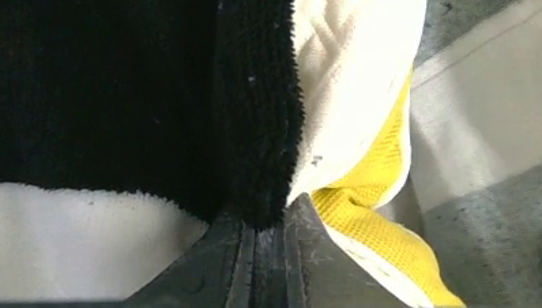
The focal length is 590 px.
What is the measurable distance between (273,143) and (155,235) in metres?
0.061

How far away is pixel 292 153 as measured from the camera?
12.4cm

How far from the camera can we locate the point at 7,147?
162 mm

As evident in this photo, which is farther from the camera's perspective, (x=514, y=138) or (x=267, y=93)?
(x=514, y=138)

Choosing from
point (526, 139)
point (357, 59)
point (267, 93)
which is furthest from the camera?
point (526, 139)

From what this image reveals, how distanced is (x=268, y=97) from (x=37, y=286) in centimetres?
8.8

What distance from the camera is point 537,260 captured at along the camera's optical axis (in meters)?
0.215

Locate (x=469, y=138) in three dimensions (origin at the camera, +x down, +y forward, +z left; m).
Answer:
(-0.006, 0.224, -0.077)

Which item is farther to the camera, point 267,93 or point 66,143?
point 66,143

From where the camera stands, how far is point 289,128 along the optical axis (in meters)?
0.125

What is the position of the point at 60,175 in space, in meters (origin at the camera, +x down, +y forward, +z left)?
(0.006, 0.164, 0.058)

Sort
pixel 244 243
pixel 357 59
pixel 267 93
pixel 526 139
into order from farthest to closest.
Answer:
pixel 526 139 → pixel 357 59 → pixel 267 93 → pixel 244 243

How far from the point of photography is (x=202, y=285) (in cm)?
8.5

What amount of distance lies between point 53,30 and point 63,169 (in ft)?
0.128

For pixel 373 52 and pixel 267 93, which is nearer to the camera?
pixel 267 93

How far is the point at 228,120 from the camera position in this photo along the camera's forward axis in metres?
0.126

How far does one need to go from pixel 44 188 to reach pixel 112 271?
3.0 centimetres

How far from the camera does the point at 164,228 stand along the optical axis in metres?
0.169

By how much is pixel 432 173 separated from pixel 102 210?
13.0 cm

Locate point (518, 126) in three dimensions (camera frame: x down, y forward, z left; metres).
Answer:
(-0.010, 0.213, -0.091)

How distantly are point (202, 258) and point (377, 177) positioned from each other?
8.7cm

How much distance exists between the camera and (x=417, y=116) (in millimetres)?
230

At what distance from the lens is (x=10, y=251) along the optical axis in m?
0.162
